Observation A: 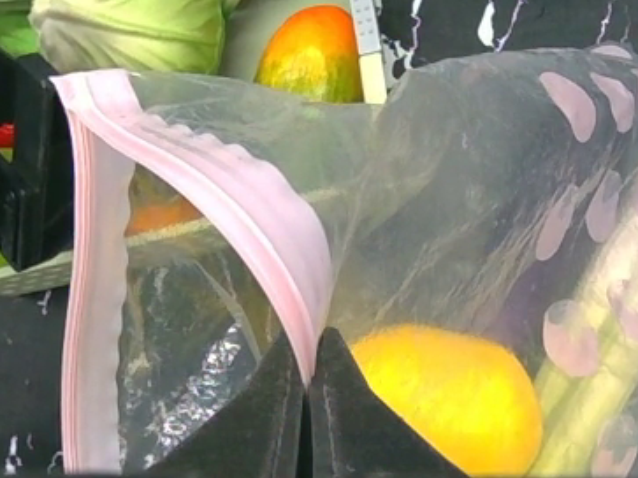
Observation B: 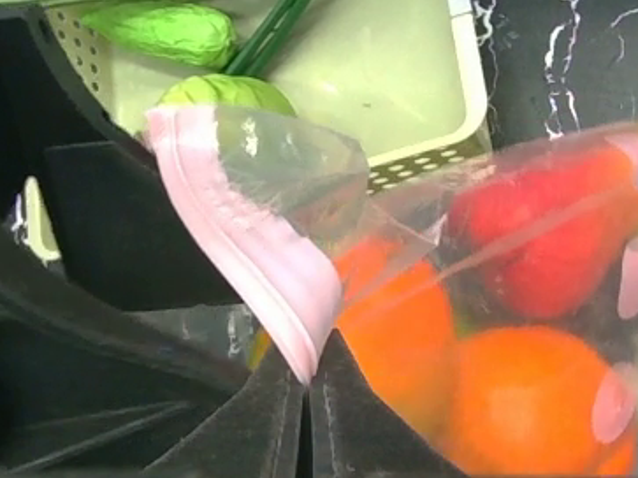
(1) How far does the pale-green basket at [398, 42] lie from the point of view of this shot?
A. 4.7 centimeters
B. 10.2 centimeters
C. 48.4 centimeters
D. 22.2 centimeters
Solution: C
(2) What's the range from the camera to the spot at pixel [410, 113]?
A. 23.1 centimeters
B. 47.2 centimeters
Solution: B
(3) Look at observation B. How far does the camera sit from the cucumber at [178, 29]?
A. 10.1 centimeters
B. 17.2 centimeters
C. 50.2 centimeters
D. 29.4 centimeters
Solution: C
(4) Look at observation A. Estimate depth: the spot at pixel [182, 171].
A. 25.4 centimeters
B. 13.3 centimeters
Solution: B
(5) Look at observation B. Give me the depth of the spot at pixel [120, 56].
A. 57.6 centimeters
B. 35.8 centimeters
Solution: A
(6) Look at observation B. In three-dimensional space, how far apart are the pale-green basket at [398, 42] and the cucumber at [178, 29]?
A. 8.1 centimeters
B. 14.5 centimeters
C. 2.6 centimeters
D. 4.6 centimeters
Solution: B
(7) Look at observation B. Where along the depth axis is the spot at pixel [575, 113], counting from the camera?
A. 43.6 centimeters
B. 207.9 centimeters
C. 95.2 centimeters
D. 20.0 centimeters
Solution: A
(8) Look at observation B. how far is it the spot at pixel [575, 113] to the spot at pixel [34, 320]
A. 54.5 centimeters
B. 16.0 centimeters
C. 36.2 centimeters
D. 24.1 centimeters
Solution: C
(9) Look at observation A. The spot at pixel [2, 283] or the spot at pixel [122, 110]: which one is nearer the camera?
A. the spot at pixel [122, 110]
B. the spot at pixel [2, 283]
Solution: A
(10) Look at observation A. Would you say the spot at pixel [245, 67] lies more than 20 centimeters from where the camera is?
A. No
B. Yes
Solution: B
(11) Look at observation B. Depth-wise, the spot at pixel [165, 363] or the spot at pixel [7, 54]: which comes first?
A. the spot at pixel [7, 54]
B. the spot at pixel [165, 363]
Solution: B
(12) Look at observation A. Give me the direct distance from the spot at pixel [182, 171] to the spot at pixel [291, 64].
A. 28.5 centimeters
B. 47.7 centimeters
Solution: A
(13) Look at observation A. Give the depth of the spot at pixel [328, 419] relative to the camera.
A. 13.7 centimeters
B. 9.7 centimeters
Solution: B
